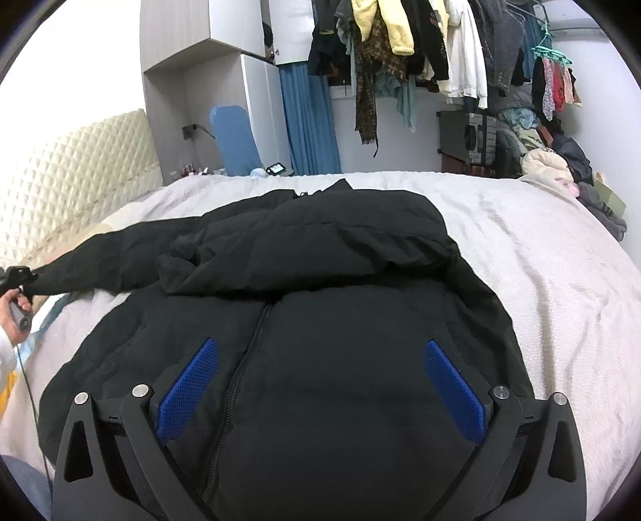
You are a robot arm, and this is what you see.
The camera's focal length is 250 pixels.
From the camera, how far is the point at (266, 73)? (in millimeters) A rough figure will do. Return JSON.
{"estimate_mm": 1329}
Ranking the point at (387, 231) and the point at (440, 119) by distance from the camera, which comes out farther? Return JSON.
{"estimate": "point at (440, 119)"}
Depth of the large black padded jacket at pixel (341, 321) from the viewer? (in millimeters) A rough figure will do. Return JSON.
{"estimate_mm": 239}
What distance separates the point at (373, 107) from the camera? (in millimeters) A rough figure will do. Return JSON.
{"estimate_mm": 1152}
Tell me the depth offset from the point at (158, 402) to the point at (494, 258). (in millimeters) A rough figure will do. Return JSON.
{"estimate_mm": 295}
